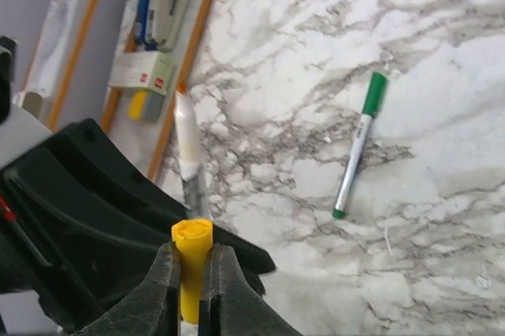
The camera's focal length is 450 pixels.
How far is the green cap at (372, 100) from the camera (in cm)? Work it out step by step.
Real size: about 4.0 cm
Endpoints: (368, 115), (380, 74)
Apparent size = sqrt((380 - 368)^2 + (115 - 74)^2) = 43 px
Depth = focal length * real size / apparent size = 450 * 4.0 / 43 = 41.9 cm
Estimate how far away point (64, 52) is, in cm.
58.6
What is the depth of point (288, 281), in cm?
44.7
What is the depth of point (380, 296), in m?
0.380
